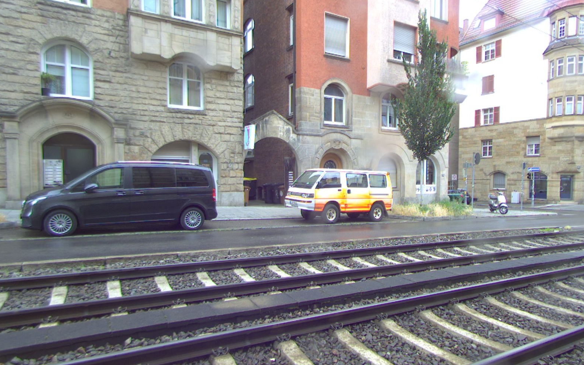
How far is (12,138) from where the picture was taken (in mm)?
12521

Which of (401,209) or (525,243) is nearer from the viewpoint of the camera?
(525,243)

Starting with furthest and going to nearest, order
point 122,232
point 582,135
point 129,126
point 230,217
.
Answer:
point 582,135, point 129,126, point 230,217, point 122,232

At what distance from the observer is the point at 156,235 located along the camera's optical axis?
9447 mm

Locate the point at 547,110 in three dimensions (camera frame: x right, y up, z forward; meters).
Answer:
(23.28, 6.30, 32.28)

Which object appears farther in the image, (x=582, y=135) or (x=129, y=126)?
(x=582, y=135)

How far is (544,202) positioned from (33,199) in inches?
1413

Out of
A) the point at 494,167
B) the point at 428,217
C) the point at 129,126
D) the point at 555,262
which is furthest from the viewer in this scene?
the point at 494,167

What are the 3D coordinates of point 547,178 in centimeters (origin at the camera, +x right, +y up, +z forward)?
(2332, 32, 3216)

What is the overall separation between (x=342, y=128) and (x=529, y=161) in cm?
2465

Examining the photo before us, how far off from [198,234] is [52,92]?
7783 millimetres

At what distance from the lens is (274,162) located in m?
20.3

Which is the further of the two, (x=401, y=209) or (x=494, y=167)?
(x=494, y=167)

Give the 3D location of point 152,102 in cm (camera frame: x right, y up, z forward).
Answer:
(-547, 304, 1467)

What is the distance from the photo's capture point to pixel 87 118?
13686mm

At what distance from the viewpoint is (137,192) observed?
10.1 m

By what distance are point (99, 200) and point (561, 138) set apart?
3612cm

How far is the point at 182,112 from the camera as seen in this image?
1523 cm

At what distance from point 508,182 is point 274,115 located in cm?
2899

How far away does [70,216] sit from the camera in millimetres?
9417

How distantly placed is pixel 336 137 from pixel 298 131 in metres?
2.22

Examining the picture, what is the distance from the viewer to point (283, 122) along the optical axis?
1745 cm

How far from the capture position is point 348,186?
13.6m
